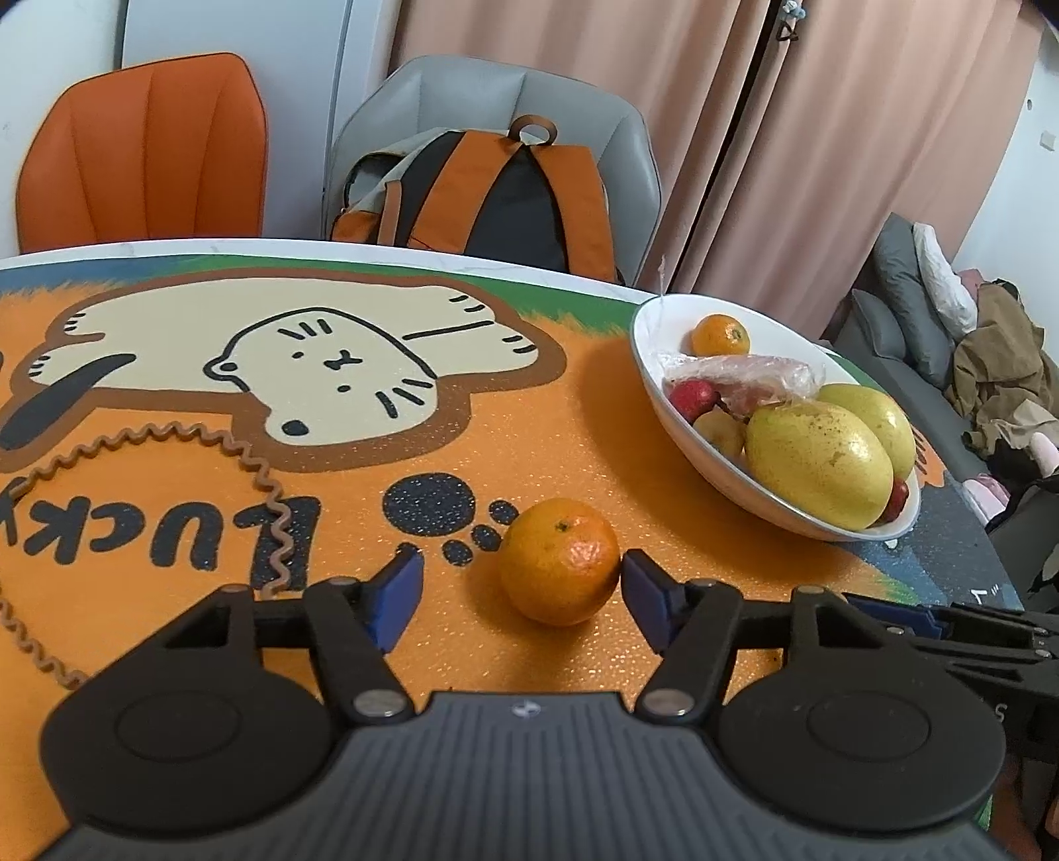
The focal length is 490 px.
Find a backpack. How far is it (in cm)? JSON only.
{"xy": [488, 192], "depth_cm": 54.7}
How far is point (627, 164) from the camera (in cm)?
60.9
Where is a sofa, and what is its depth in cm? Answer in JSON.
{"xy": [927, 371], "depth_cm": 142.1}
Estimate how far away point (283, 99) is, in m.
0.646
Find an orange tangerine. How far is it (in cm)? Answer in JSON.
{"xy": [560, 562], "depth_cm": 14.8}
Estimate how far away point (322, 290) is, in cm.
28.4
